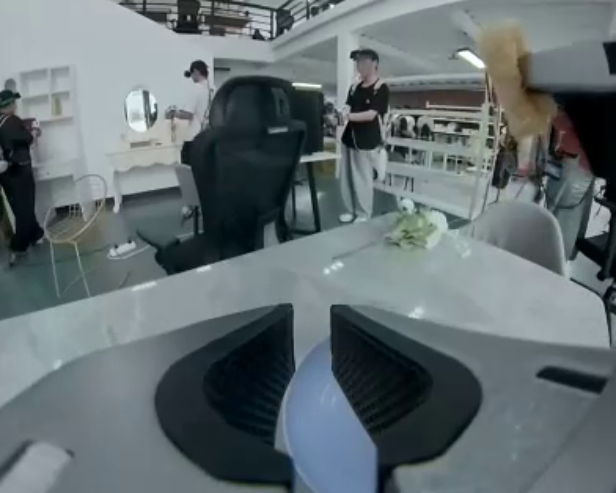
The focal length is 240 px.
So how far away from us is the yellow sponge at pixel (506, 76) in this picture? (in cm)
Estimated at 9.7 cm.

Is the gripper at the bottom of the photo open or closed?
The gripper is nearly closed, with its two jaws holding a pale blue object between them.

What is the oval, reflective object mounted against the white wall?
A mirror

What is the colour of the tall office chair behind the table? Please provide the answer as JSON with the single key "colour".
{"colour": "black"}

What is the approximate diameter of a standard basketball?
A standard basketball is approximately 24 centimetres in diameter.

